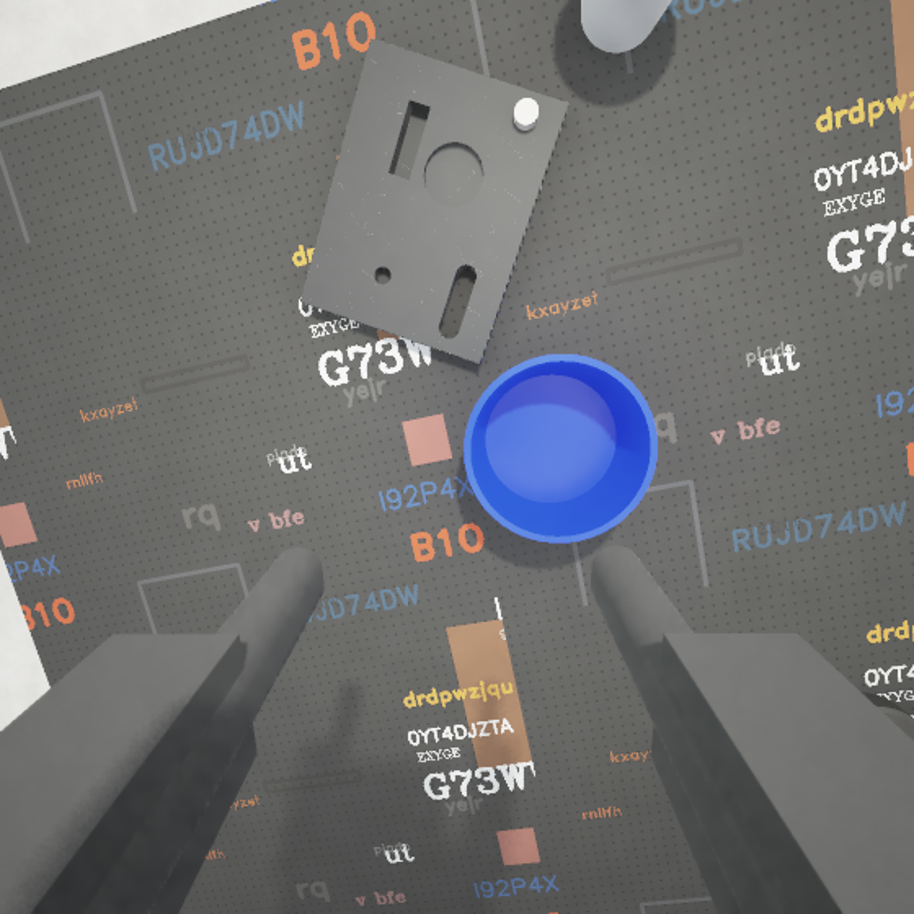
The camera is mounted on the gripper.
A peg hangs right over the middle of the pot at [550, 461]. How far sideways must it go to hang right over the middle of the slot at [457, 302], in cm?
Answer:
12.5
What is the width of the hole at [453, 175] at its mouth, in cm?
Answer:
4.3
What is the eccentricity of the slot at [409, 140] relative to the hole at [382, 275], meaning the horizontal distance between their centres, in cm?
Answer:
9.3
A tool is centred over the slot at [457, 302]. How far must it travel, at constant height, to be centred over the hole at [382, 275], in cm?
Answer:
5.9
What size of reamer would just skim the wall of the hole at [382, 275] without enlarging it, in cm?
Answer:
1.3
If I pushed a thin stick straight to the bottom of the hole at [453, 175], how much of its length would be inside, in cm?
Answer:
0.5
